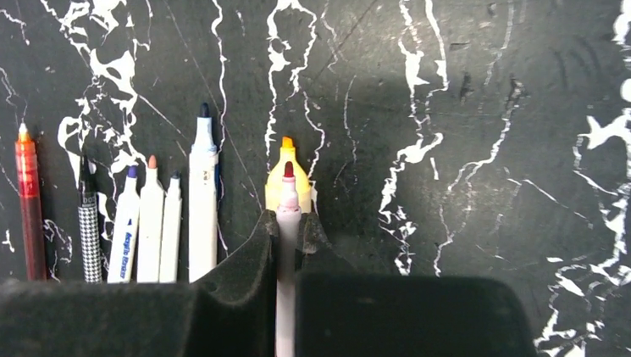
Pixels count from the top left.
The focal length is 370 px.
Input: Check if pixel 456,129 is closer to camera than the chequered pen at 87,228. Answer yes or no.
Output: yes
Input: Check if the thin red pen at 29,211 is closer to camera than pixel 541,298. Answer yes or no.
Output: no
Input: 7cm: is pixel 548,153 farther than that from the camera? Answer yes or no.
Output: yes
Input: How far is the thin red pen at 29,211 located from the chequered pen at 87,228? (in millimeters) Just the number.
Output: 42
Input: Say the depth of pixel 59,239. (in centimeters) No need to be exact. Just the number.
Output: 24
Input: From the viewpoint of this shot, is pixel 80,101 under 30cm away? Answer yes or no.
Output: yes
